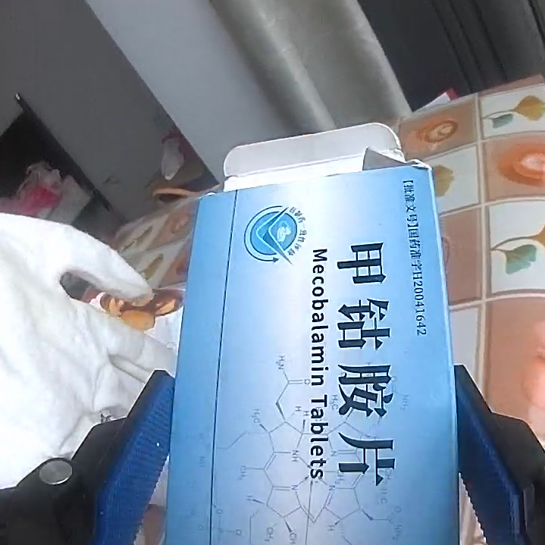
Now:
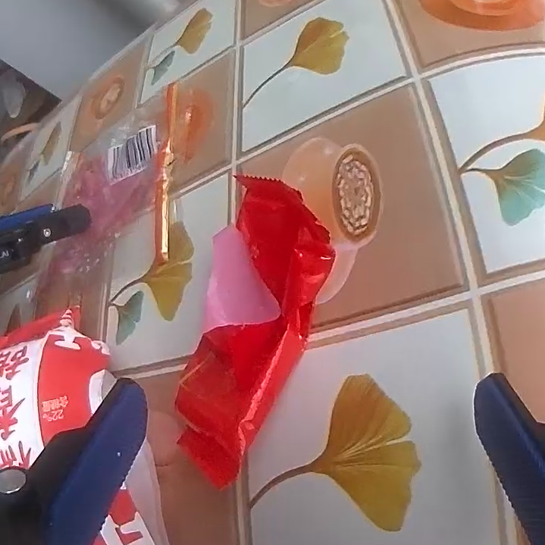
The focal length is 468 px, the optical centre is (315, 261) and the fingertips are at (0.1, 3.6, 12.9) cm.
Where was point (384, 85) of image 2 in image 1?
[465, 206]
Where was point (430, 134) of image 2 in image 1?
[481, 233]
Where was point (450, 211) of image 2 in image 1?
[481, 267]
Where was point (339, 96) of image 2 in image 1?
[440, 209]
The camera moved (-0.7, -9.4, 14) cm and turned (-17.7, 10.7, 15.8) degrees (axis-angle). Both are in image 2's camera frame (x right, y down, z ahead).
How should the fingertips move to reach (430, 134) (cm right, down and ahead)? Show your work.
Same point in image 1: (481, 233)
Lens distortion: small
With the camera's turn undone = (481, 233) rotated by (17.7, -10.7, -15.8) degrees = (363, 51)
Disparity in y = 51 - 134 = -83 px
Pixels from centre = 51 - 261 = -210 px
Depth = (focal length × move down - pixels from centre × move ahead) / disparity = (468 × (-9.4) - (-210) × 14) / (-83) = (-4399.2 - (-2940)) / (-83) = -1459.2 / (-83) = 17.6 cm
Right of the camera ≈ 4.6 cm
Down from the camera ≈ -5.0 cm
From the fingertips = (right, down, depth) - fingertips = (4.6, -5.0, 17.6) - (0.1, 3.6, 12.9) = (4.5, -8.6, 4.7) cm
Between the fingers? no
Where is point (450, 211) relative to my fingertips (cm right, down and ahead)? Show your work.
Same point in image 1: (481, 267)
Lens distortion: small
With the camera's turn undone = (481, 267) rotated by (17.7, -10.7, -15.8) degrees = (370, 88)
Disparity in y = 88 - 211 = -123 px
Pixels from centre = 88 - 261 = -173 px
Depth = (focal length × move down - pixels from centre × move ahead) / disparity = (468 × (-9.4) - (-173) × 14) / (-123) = (-4399.2 - (-2422)) / (-123) = -1977.2 / (-123) = 16.1 cm
Right of the camera ≈ 4.8 cm
Down from the camera ≈ -1.8 cm
From the fingertips = (right, down, depth) - fingertips = (4.8, -1.8, 16.1) - (0.1, 3.6, 12.9) = (4.7, -5.4, 3.2) cm
Between the fingers? no
